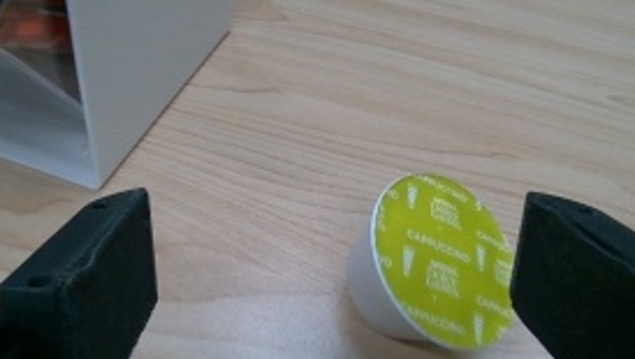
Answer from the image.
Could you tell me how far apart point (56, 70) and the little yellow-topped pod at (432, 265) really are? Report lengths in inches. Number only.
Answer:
5.4
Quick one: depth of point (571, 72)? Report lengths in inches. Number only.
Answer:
10.7
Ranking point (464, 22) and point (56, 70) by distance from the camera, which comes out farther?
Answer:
point (464, 22)
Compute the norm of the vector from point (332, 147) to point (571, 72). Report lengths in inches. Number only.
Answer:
5.5
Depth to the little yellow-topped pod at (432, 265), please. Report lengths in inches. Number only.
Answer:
5.9
